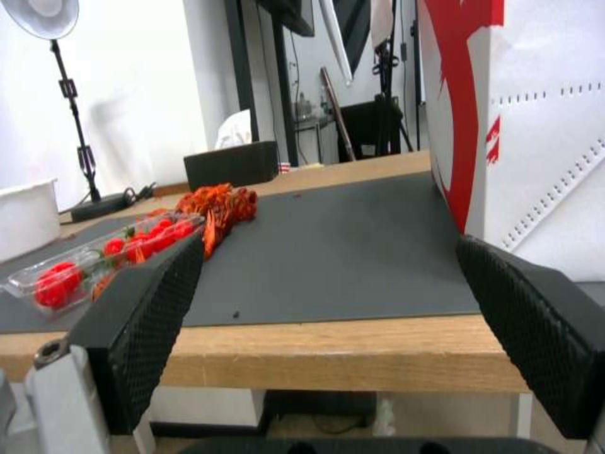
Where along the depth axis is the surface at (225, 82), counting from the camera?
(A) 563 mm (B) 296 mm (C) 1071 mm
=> C
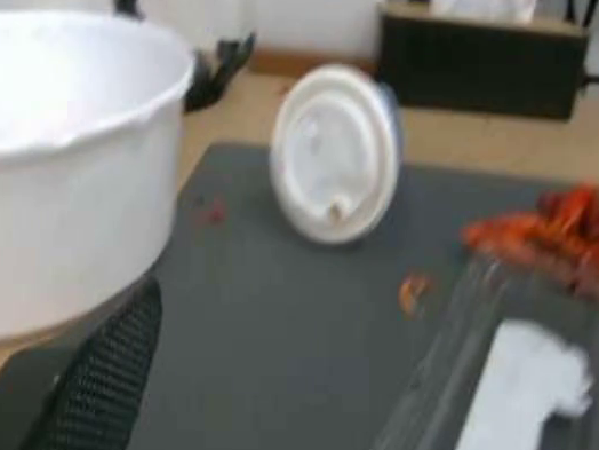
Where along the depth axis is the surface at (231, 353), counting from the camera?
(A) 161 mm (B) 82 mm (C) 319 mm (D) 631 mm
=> C
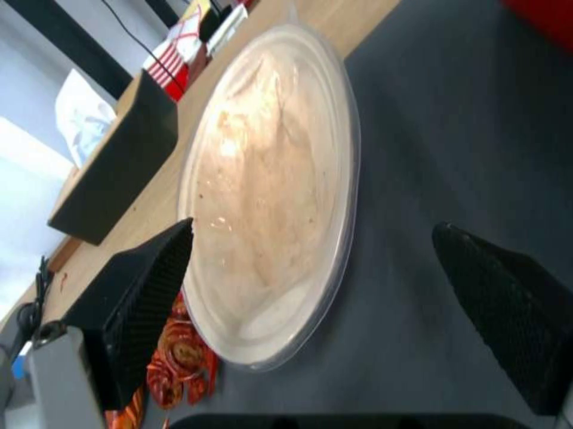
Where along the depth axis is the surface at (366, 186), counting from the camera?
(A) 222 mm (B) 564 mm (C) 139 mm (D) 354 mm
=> A
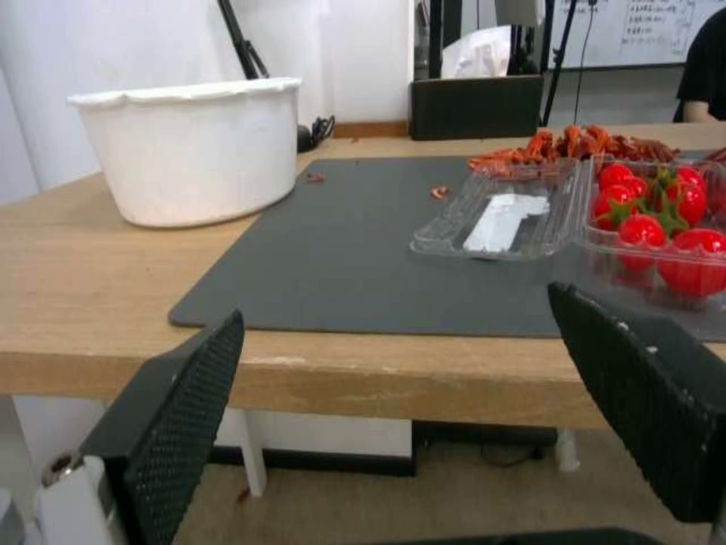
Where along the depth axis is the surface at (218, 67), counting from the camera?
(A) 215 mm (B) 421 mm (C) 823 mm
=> C
